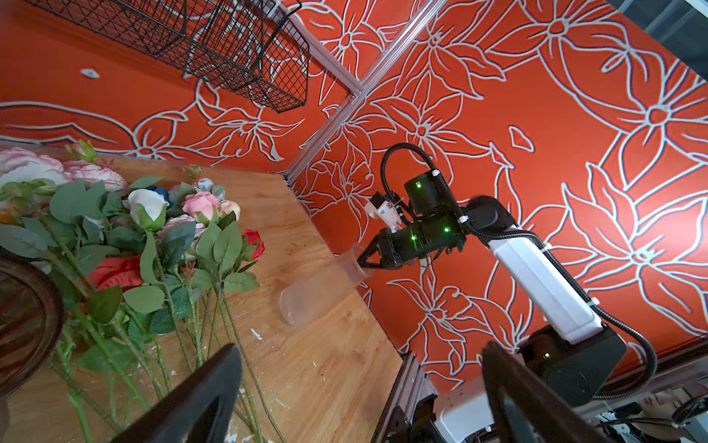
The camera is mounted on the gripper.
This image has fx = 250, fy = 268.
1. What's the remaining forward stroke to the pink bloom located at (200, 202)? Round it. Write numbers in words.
thirty-three centimetres
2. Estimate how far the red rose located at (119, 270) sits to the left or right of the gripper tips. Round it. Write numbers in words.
left: twenty-nine centimetres
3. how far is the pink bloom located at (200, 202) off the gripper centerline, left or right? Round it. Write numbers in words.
left: twenty-seven centimetres
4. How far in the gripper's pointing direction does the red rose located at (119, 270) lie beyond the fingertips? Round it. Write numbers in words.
eighteen centimetres
